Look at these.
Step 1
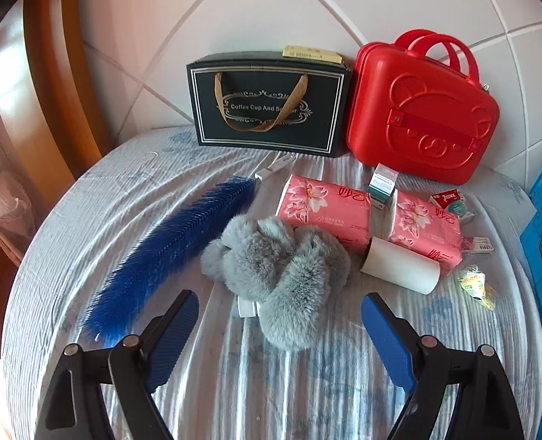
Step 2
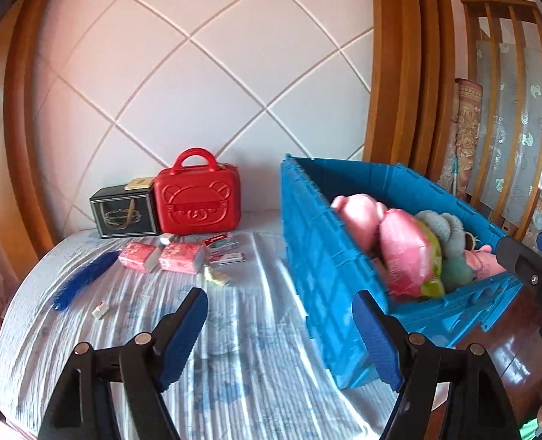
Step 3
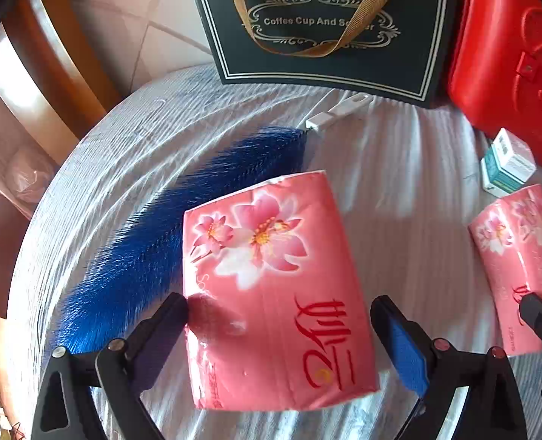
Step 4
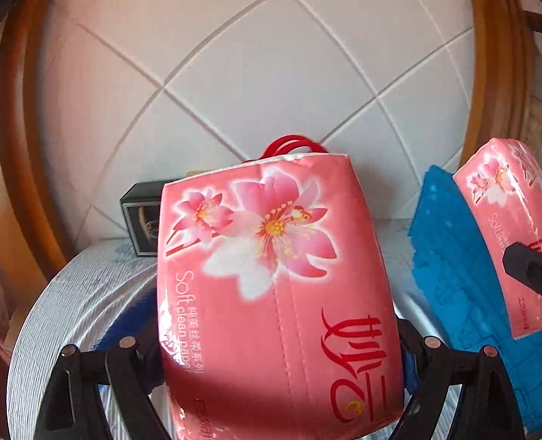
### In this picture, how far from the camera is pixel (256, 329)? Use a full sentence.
Looking through the camera, pixel (256, 329) is about 7.1 cm away.

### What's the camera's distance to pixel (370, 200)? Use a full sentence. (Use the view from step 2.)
The photo places pixel (370, 200) at a depth of 32.1 cm.

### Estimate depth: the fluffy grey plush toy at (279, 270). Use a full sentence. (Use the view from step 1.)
Measured from the camera, the fluffy grey plush toy at (279, 270) is 20.3 cm away.

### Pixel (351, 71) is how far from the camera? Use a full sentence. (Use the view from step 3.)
The camera depth at pixel (351, 71) is 20.9 cm.

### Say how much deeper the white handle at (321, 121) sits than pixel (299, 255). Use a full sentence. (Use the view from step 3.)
Along the viewing axis, the white handle at (321, 121) lies beyond pixel (299, 255) by 9.4 cm.

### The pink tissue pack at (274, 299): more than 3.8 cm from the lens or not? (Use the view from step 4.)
yep

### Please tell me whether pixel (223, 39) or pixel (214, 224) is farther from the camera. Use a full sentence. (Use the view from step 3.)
Ranking pixel (223, 39) and pixel (214, 224) by depth, the farther comes out as pixel (223, 39).

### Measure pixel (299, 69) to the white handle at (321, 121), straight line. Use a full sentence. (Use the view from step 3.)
Measured point to point, pixel (299, 69) and the white handle at (321, 121) are 9.7 cm apart.

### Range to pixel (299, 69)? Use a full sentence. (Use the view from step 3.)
The estimated depth of pixel (299, 69) from the camera is 23.1 cm.

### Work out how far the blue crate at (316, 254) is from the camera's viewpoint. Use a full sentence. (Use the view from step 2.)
The range from the camera to the blue crate at (316, 254) is 33.3 cm.

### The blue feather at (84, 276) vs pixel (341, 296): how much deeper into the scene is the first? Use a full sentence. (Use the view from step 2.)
Measured from the camera, the blue feather at (84, 276) sits behind pixel (341, 296) by 29.5 cm.

